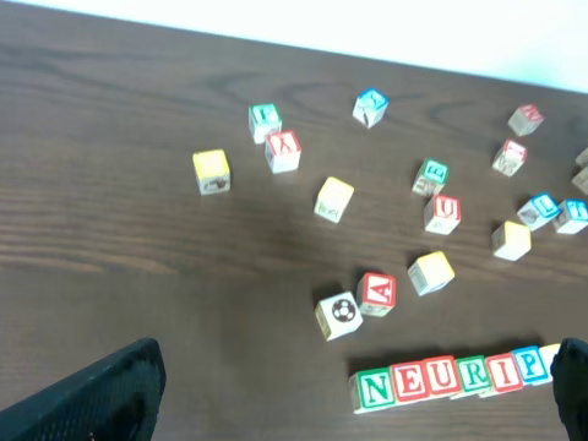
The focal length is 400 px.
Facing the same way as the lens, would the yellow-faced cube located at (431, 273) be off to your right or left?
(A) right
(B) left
A
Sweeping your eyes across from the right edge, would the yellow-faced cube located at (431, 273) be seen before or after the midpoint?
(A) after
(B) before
B
